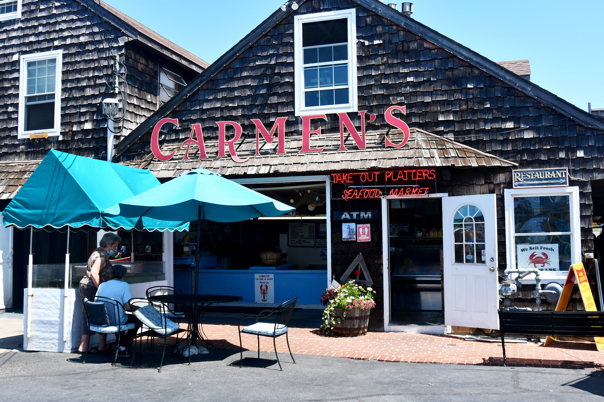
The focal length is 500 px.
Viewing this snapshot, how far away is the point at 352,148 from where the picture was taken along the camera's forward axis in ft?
27.9

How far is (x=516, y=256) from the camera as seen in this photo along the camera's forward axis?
8.02 metres

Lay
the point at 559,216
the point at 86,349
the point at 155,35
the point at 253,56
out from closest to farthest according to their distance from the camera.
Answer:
the point at 86,349
the point at 559,216
the point at 253,56
the point at 155,35

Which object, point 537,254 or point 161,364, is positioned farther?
point 537,254

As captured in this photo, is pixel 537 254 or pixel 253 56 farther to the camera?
pixel 253 56

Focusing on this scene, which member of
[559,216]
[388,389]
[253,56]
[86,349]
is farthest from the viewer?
[253,56]

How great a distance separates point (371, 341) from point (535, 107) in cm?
450

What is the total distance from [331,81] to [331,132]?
38.1 inches

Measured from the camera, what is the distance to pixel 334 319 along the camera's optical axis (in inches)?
308

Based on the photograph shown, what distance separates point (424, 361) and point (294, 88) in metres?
5.30

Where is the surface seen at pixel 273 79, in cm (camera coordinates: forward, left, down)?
(946, 53, -229)

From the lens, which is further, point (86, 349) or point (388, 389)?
point (86, 349)

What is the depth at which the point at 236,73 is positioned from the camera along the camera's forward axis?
31.9ft

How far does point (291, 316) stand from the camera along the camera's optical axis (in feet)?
32.1

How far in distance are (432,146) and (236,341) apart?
4.34 meters

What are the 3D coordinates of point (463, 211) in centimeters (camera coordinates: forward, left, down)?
(793, -254, 17)

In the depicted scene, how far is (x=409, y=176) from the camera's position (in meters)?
8.07

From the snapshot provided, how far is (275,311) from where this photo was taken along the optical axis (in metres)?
6.18

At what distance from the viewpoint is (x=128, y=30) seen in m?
10.6

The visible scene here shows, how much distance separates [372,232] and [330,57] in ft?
11.0

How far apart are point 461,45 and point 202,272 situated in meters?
6.72

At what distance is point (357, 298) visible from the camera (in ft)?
25.5

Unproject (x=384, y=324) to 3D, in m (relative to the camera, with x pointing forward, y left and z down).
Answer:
(8.21, -1.34, 2.02)
